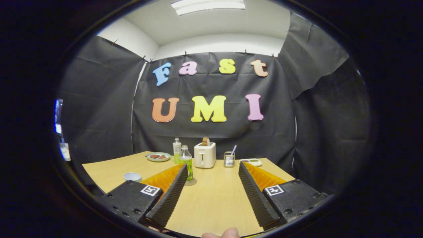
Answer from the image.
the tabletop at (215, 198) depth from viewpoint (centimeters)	30
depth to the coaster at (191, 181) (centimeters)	44
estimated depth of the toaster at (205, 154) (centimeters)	65
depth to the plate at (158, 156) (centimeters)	75
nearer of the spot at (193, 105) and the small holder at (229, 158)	small holder at (229, 158)
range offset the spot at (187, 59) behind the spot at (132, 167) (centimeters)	61
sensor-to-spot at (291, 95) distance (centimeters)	87
